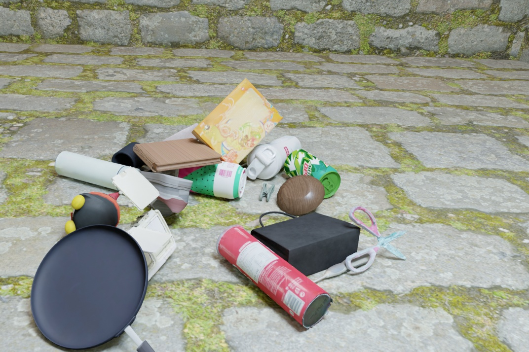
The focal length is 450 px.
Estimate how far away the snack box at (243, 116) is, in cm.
119.0
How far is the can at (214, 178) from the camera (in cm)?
112.5
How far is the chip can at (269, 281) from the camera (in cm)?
81.0
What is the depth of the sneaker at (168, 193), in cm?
104.8
